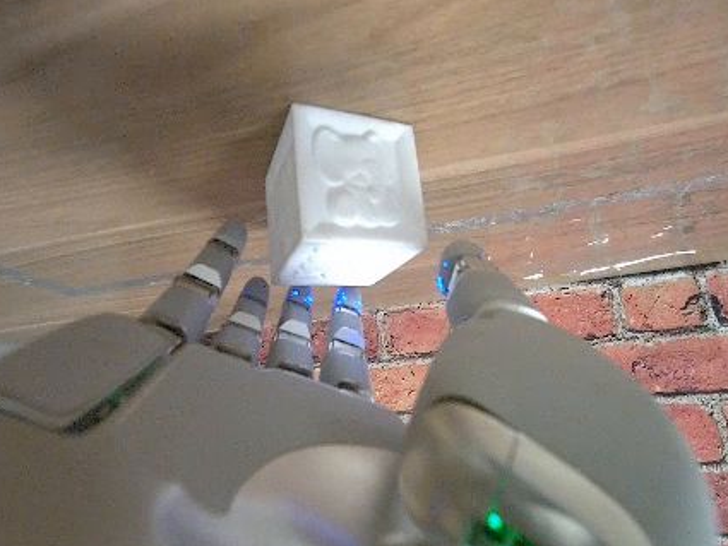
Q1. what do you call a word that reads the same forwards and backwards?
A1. a palindrome

Q2. Has the small white box at pixel (346, 194) got more than 56 mm of space between it and the camera?
A2. Yes.

Q3. Find which of the spot at pixel (576, 312) and the spot at pixel (578, 89) lies farther from the camera.
A3. The spot at pixel (576, 312).

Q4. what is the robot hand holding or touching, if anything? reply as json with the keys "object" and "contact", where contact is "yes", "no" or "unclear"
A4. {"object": "white cube", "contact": "unclear"}

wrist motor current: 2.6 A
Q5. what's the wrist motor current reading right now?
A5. the wrist motor current is 2.6 A.

Q6. does the camera sit more than 80 mm from the spot at pixel (447, 172)
A6. Yes.

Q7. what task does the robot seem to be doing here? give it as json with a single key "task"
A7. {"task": "grasping or handling a white cube"}

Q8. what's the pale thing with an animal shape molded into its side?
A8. a white cube-shaped block

Q9. the spot at pixel (545, 21) vs the spot at pixel (502, 226), which is further away
A9. The spot at pixel (502, 226).

